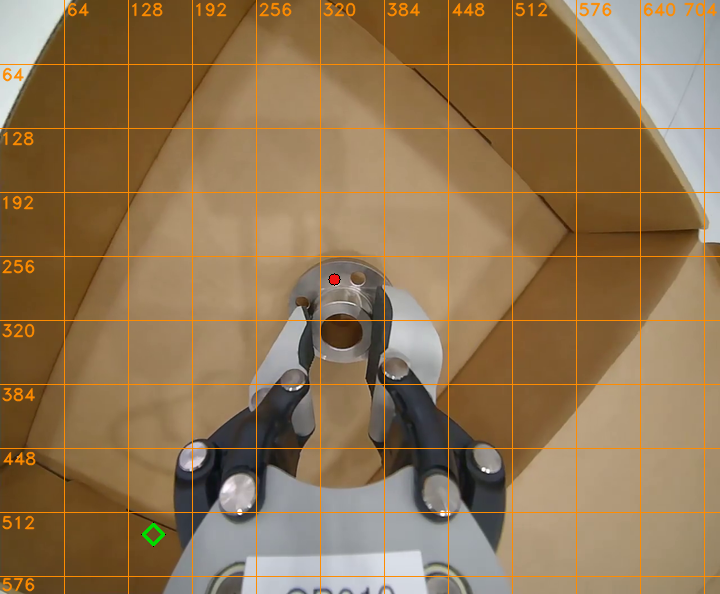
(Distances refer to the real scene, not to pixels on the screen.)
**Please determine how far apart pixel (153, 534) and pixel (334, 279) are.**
207 millimetres

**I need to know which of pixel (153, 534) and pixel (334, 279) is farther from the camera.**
Pixel (153, 534)

